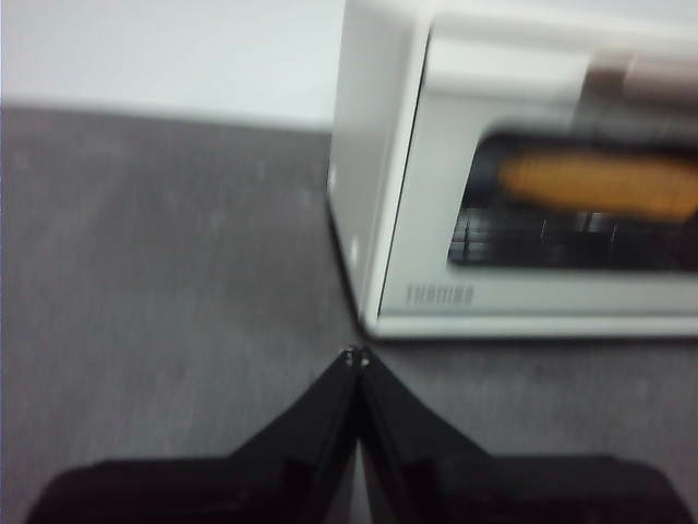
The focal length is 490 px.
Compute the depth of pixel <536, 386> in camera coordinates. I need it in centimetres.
30.7 centimetres
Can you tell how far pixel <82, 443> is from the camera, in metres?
0.238 metres
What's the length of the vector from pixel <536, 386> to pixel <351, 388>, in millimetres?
236 millimetres
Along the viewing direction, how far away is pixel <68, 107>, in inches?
25.6 inches
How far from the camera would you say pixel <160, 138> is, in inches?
23.4 inches
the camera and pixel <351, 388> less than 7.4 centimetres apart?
no
